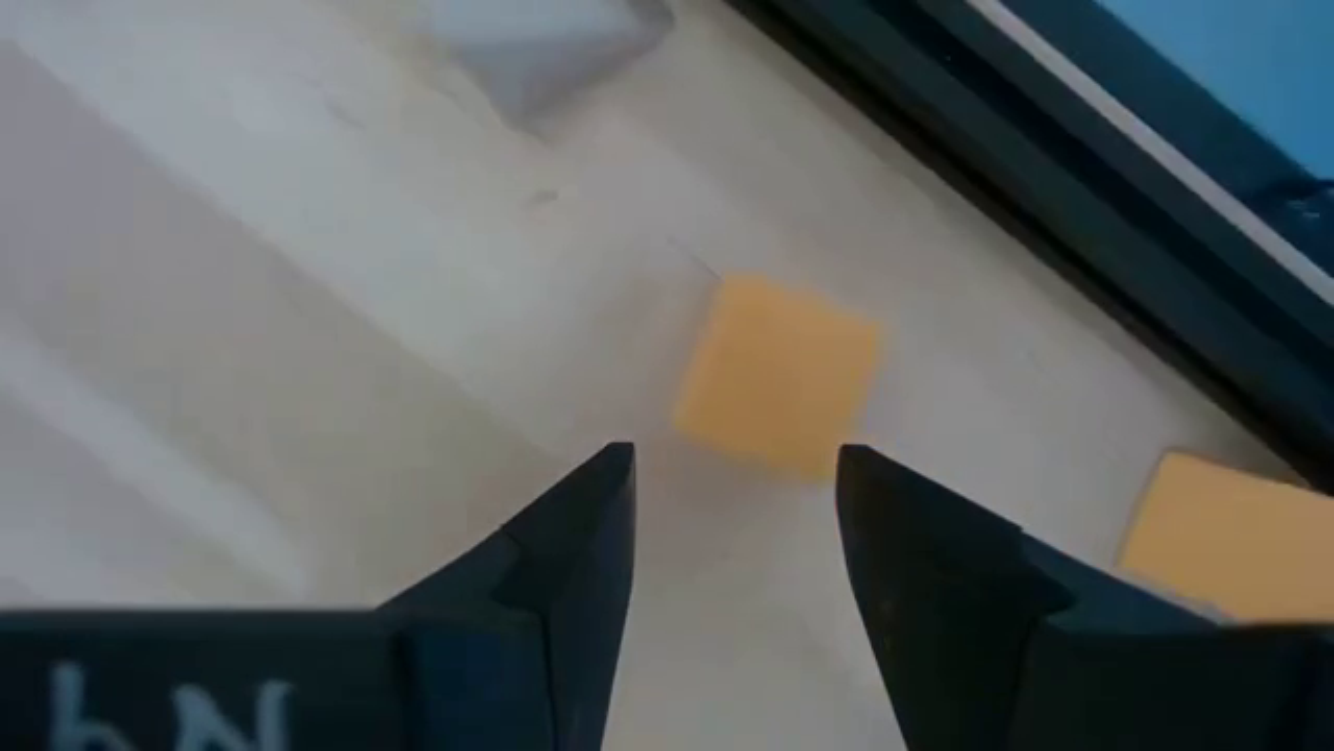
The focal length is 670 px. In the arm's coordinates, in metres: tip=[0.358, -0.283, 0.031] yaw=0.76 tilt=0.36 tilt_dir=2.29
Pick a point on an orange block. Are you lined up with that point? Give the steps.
Orange block: at (1230, 543)
Spot straight below the gripper: (711, 459)
Error right in the image ≈ 0.108 m
Error up in the image ≈ -0.017 m
Image right, in the arm's axes = (cos(yaw), sin(yaw)) = (cos(0.76), sin(0.76)) = (0.725, 0.689)
Image up, in the arm's axes = (-sin(yaw), cos(yaw)) = (-0.689, 0.725)
Move = error right × image right + error up × image up = 0.108 × (0.725, 0.689) + (-0.017) × (-0.689, 0.725) = (0.090, 0.062) m
Target = tip + move = (0.358, -0.283) + (0.090, 0.062) = (0.448, -0.221) m
Distance to move = √(0.090² + 0.062²) = 0.109 m
Lined up (within 0.02 m)? 0.109 ≥ 0.02, so no
